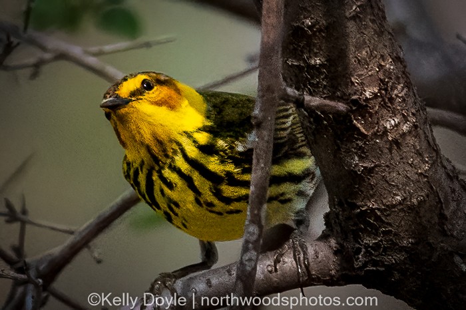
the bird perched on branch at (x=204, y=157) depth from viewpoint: 31.0 cm
